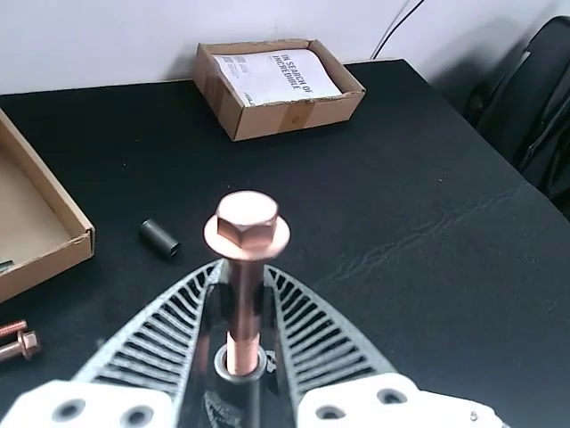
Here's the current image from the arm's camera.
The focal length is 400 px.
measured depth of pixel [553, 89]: 0.735 m
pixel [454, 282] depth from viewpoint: 0.452 m
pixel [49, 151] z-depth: 0.370 m
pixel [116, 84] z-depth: 0.457 m
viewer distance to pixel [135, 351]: 0.085 m
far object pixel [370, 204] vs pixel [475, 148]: pixel [475, 148]
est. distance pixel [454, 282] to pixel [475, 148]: 0.291 m
